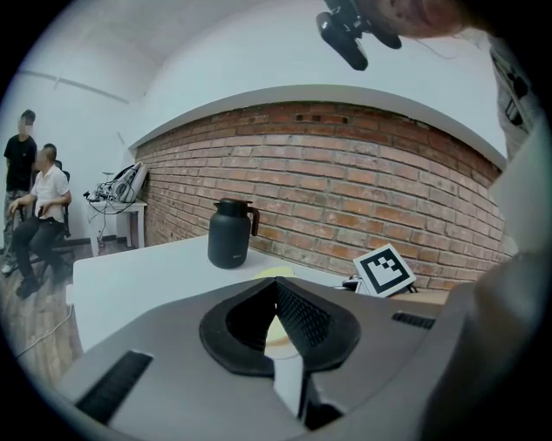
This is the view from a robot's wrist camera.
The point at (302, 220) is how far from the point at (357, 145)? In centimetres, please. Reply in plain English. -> 36.8 centimeters or so.
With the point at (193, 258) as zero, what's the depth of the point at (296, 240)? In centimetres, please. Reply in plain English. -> 12.7 centimeters farther.
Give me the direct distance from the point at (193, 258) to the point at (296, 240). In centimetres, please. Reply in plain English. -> Best guess: 39.2 centimeters.
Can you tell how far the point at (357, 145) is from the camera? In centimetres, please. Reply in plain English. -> The camera is 42.0 centimeters from the point at (357, 145).
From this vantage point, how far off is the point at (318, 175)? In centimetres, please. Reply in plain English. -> About 48.3 centimeters.
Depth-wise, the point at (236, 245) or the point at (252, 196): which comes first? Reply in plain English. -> The point at (236, 245) is in front.
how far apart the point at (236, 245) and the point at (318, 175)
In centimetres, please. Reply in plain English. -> Close to 39.2 centimeters.
